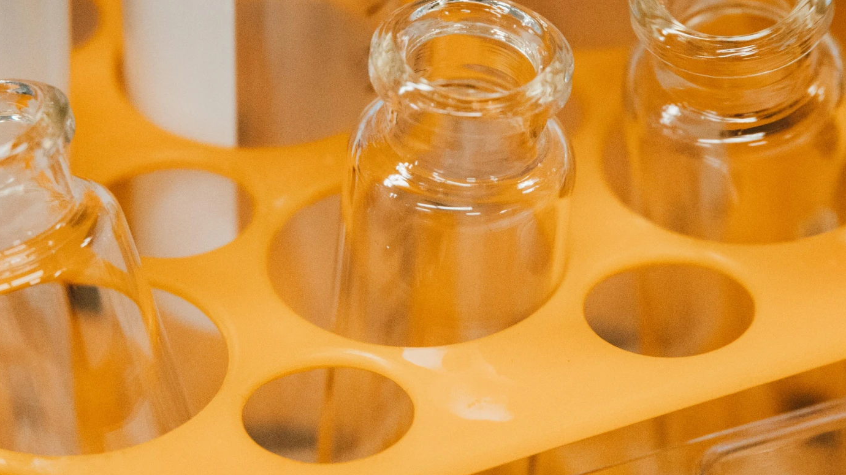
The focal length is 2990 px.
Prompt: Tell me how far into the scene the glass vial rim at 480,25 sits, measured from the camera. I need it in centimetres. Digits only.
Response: 29.8

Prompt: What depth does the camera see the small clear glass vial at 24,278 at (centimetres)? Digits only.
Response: 28.7

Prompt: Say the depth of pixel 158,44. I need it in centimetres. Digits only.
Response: 32.1

